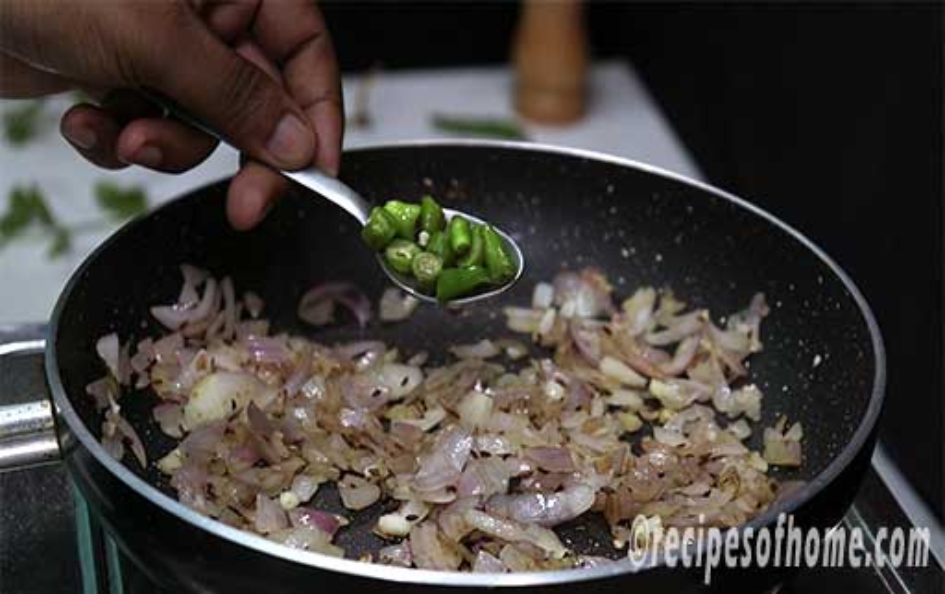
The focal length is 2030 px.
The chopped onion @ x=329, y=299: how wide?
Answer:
0.5 inches.
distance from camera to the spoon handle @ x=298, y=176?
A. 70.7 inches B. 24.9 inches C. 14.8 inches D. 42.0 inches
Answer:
B
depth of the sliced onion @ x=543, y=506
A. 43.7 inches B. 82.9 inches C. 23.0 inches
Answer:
C
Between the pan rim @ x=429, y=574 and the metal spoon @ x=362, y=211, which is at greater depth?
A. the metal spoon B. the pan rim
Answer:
A
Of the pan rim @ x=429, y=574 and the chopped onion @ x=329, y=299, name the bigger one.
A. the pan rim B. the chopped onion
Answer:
A
